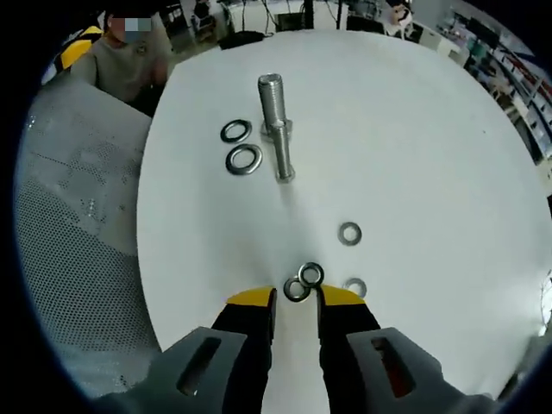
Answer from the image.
Q1. Estimate depth: the thinner stud at x=282, y=151. Measure in cm.
A1. 11.7

Q2. Would you say the bright washer at x=310, y=275 or the white round table at x=414, y=129 is farther from the camera?
A2. white round table

Q3. So how far away from us is the dark small washer at x=296, y=291 in this picture, in cm?
A3. 12.1

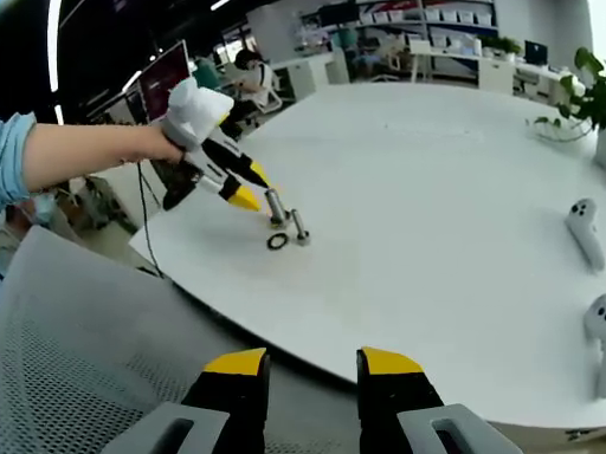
Q4. Estimate depth: the surface at x=313, y=46. Measure in cm.
A4. 466.3

Q5. Would you say the surface at x=412, y=122 or the surface at x=458, y=383 is farther from the camera?
A5. surface at x=412, y=122

Q6. So how far away from us is the surface at x=366, y=32 in this picture, in cm?
A6. 425.9

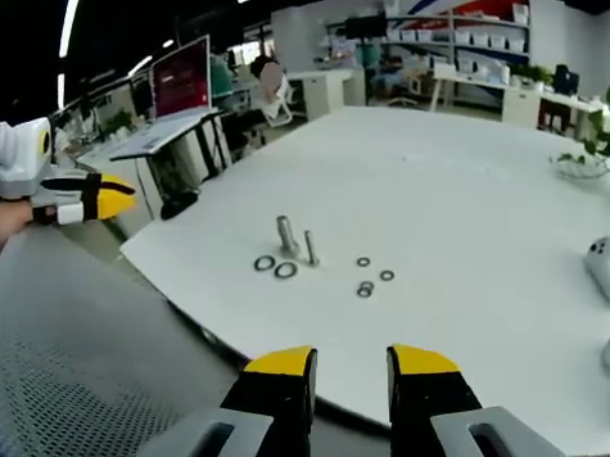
Q7. Estimate depth: the table at x=488, y=195. Measure in cm.
A7. 46.5

Q8. Would you say the surface at x=262, y=367 or the surface at x=130, y=118 is farther from the camera?
A8. surface at x=130, y=118

Q9. So how far away from us is the surface at x=362, y=383 in this picture, in cm?
A9. 24.3

